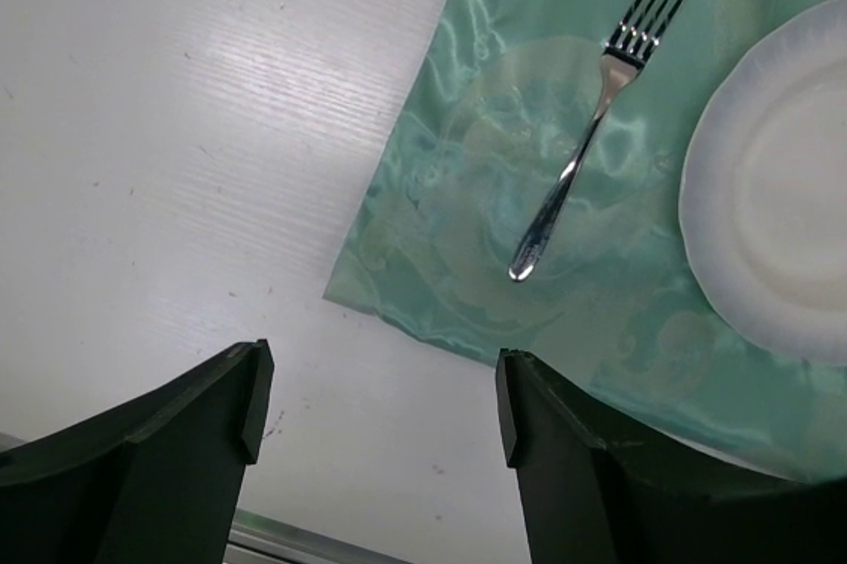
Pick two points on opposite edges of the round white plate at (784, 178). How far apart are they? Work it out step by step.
True size ≈ 18.3 cm
Edges: (782, 26), (782, 353)
Size in the image = 353 - 26 = 327 px
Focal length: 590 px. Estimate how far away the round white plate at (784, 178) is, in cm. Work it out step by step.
Depth = focal length * true size / size in the image = 590 * 18.3 / 327 = 33.0 cm
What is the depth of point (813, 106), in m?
0.340
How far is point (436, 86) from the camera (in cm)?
34.8
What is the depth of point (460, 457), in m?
0.422
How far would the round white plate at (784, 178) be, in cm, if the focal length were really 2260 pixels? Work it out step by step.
Depth = focal length * true size / size in the image = 2260 * 18.3 / 327 = 126.5 cm
